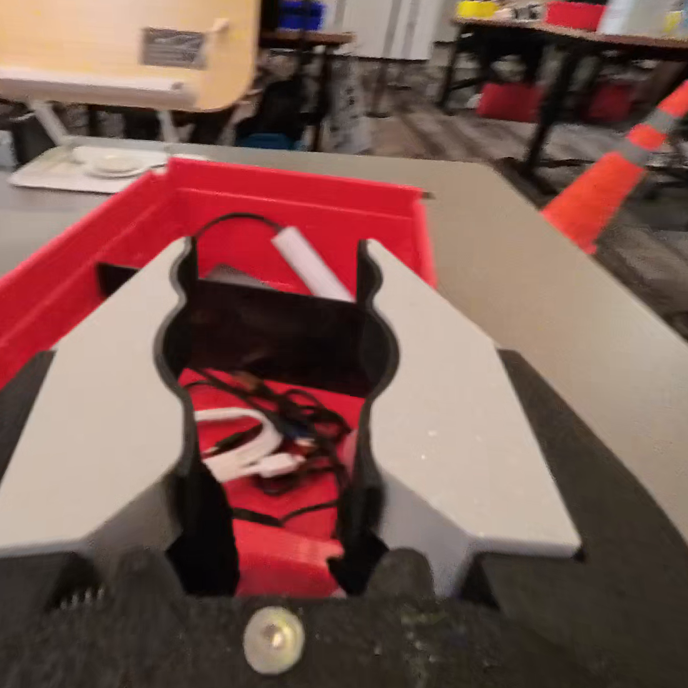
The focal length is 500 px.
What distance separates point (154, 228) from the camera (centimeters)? approx. 37.4cm
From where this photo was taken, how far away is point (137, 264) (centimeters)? approx. 35.4cm
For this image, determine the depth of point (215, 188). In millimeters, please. approx. 402mm
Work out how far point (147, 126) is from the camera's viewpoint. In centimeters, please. approx. 227.4cm
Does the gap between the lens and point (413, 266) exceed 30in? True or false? false
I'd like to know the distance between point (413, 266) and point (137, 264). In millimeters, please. approx. 202mm
